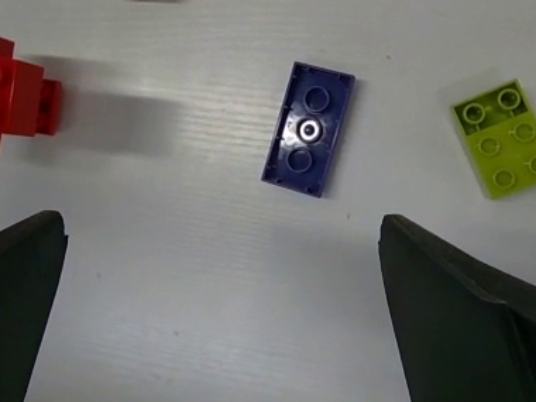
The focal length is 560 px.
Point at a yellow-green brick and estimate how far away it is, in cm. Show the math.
Location: (508, 151)
Edges: (485, 94), (525, 188)
Size in pixels = sqrt((525 - 485)^2 + (188 - 94)^2) = 102 px
Actual size ≈ 4.7 cm
Distance = focal length * actual size / size in pixels = 560 * 4.7 / 102 = 25.8 cm
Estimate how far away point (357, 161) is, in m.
0.284
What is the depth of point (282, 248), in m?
0.293
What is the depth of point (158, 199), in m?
0.312
